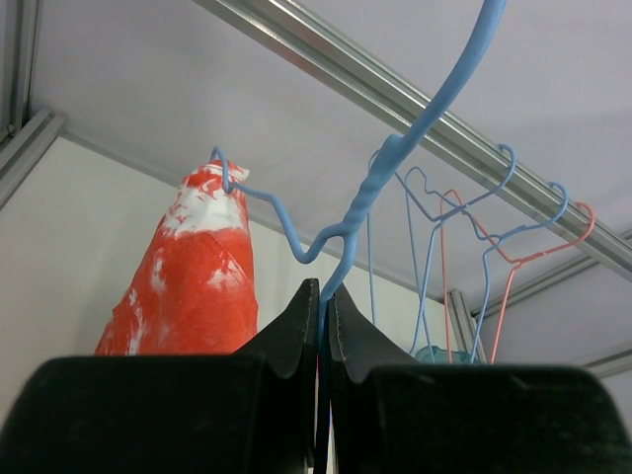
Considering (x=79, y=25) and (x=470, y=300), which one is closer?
(x=79, y=25)

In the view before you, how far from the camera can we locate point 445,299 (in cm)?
106.3

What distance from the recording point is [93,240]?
0.603m

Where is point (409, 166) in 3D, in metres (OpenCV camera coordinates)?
(0.171, -0.138, 0.748)

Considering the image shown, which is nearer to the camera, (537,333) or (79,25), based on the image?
(79,25)

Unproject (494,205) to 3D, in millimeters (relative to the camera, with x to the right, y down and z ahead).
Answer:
(374, -69, 831)

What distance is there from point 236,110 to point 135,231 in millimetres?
270

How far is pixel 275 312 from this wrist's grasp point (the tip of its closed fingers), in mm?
601

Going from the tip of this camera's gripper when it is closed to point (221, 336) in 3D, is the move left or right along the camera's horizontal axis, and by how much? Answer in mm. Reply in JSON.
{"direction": "left", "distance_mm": 63}

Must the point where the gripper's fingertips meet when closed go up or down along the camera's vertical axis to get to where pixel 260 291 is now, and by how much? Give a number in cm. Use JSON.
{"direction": "down", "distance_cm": 8.4}

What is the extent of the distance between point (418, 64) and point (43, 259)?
2.034 ft

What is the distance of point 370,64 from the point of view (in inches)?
11.26

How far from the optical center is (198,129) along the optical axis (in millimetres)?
689

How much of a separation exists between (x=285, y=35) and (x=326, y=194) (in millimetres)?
544

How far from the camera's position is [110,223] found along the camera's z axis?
0.636 meters

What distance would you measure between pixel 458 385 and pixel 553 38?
679mm

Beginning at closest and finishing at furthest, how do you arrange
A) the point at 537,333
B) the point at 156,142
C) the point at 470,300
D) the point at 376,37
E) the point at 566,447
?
the point at 566,447
the point at 376,37
the point at 156,142
the point at 537,333
the point at 470,300

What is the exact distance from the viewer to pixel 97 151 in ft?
2.298

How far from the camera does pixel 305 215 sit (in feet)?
2.812

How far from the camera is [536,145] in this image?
0.692m

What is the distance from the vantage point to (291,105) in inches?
25.66

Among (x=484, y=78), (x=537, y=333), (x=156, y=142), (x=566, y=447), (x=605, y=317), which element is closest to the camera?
(x=566, y=447)

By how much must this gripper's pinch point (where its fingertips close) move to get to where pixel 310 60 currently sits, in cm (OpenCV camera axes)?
(-0.9, -14.7, 12.8)

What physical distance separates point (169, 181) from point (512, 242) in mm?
787

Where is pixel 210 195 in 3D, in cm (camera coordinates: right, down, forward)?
(-8.4, -3.2, 29.3)

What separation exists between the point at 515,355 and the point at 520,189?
80.6 centimetres
